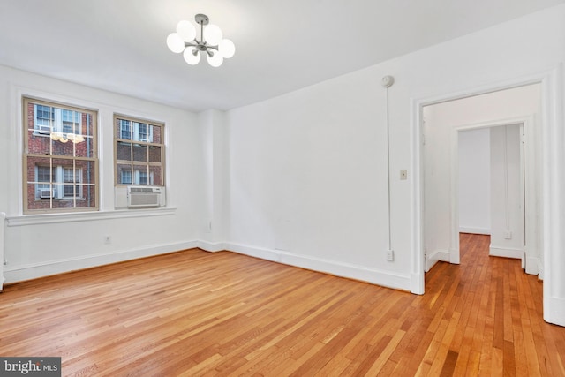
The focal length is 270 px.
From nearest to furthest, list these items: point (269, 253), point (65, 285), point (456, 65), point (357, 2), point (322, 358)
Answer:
point (322, 358) → point (357, 2) → point (456, 65) → point (65, 285) → point (269, 253)

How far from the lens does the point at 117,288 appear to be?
10.2 ft

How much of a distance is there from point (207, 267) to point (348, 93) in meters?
3.16

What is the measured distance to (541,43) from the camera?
7.42 feet

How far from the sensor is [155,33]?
2553 mm

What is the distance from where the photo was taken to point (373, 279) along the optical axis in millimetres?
3182

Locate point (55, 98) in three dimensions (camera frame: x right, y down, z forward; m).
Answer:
(-3.12, -1.24, 3.64)

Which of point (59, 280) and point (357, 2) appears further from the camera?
point (59, 280)

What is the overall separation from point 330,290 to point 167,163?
367 cm

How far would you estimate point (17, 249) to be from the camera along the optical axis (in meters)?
3.32

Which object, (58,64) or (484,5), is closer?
(484,5)

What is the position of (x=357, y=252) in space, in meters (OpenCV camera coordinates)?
(0.95, 0.81, 3.35)

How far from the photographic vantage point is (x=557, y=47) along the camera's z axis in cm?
220

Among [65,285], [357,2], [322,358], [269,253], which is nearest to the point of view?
[322,358]

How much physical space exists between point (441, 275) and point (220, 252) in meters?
3.49

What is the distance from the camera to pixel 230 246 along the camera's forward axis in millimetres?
4953

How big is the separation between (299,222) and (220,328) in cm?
207

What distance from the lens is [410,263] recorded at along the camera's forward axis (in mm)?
2922

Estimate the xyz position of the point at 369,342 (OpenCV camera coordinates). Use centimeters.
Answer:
(65, 114, 197)

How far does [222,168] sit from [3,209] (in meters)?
3.00

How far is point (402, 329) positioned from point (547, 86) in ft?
7.72

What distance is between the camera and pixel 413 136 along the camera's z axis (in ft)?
9.53
